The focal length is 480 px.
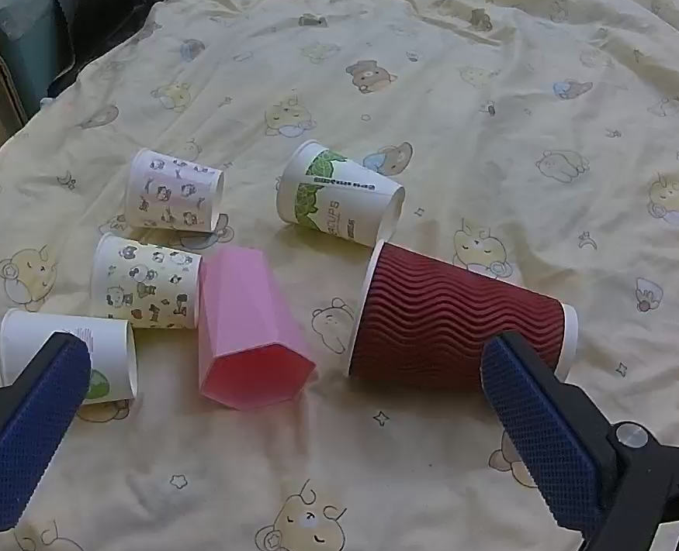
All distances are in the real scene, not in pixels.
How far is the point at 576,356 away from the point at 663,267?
12.0cm

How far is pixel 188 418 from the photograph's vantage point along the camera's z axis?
0.279 m

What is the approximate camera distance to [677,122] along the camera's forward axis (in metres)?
0.434

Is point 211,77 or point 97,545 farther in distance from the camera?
point 211,77

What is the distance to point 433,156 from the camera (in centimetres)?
42.3

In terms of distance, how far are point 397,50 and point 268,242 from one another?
0.369m

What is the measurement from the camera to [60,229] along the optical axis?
38.7 centimetres

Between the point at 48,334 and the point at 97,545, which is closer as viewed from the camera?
the point at 97,545

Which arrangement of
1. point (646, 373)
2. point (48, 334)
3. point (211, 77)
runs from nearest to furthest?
point (48, 334), point (646, 373), point (211, 77)

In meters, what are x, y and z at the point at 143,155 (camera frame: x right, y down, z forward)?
(-0.158, -0.095, 0.355)

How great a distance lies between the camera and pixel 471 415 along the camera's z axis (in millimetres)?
279

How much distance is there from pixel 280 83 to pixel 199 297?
1.154ft

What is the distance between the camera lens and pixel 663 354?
0.907 ft

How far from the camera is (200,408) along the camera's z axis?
285 millimetres

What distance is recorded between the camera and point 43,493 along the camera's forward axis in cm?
22.1

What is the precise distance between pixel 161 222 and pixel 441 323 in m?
0.237

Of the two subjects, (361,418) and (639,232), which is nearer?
(361,418)

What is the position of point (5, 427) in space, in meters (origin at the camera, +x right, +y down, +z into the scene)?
(-0.060, 0.031, 0.071)

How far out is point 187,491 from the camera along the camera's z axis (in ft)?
0.796

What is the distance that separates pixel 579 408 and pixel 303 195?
0.290m

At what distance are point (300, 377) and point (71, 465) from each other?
0.503 feet

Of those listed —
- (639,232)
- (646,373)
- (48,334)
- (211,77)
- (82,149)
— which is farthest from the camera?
(211,77)

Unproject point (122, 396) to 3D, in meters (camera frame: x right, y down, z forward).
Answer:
(-0.131, 0.079, 0.269)
